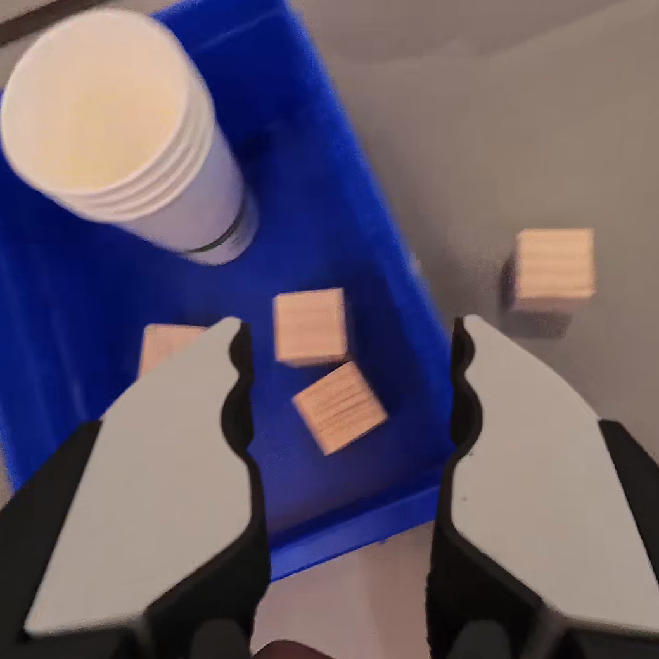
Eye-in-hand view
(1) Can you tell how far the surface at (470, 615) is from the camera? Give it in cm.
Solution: 6.9 centimetres
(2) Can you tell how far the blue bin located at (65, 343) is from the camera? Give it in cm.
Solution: 31.6 centimetres
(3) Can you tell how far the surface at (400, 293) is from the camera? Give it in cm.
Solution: 28.9 centimetres
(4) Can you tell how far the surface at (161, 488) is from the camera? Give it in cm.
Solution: 7.8 centimetres
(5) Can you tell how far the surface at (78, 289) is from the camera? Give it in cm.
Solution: 35.2 centimetres
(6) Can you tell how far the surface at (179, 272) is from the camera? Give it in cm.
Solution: 36.4 centimetres
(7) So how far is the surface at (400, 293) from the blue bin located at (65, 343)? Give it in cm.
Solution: 20.2 centimetres
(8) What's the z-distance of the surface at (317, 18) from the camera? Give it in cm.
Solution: 38.4 centimetres
